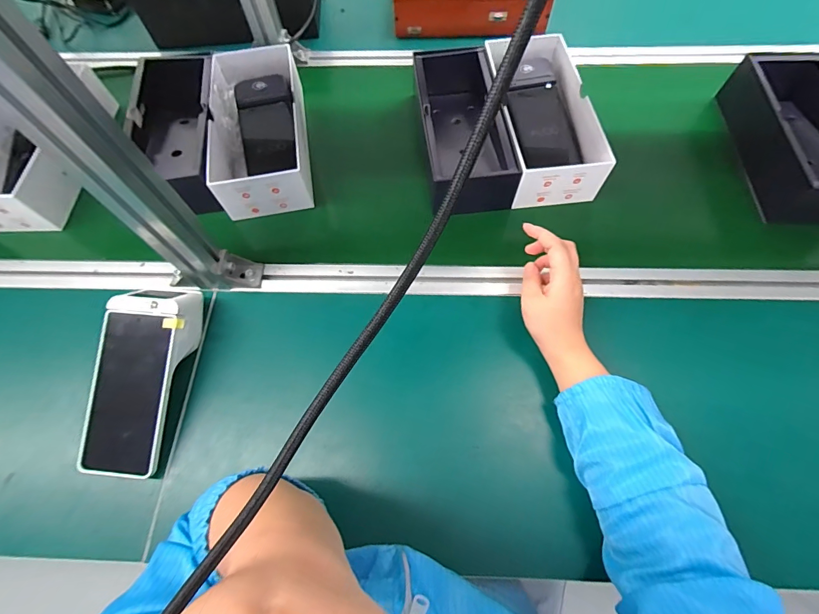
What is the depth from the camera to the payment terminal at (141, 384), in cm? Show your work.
Opposite edges: (159, 290), (126, 477)
Real size across the line of sight ≈ 20.7 cm
Size in pixels = √((159 − 126)² + (477 − 290)²) = 190 px
Focal length ≈ 380 px
Distance from the camera = focal length × real size ÷ size in pixels = 380 × 20.7 ÷ 190 = 41.4 cm
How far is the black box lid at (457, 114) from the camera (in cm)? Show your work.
Opposite edges: (457, 49), (480, 212)
Real size across the line of sight ≈ 24.3 cm
Size in pixels = √((480 − 457)² + (212 − 49)²) = 165 px
Distance from the camera = focal length × real size ÷ size in pixels = 380 × 24.3 ÷ 165 = 56.0 cm
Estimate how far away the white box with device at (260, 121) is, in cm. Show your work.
Opposite edges: (245, 49), (262, 217)
Real size across the line of sight ≈ 25.3 cm
Size in pixels = √((262 − 245)² + (217 − 49)²) = 169 px
Distance from the camera = focal length × real size ÷ size in pixels = 380 × 25.3 ÷ 169 = 56.9 cm
